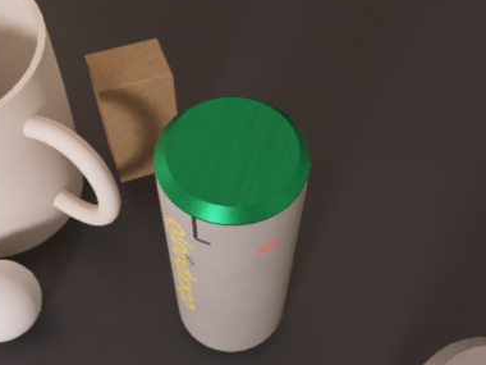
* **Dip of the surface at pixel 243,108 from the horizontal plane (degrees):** 0
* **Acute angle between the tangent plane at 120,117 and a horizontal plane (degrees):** 90
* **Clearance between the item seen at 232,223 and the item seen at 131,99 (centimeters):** 6.4
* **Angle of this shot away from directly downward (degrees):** 33
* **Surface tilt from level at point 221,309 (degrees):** 90
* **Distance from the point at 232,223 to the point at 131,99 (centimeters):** 13.2
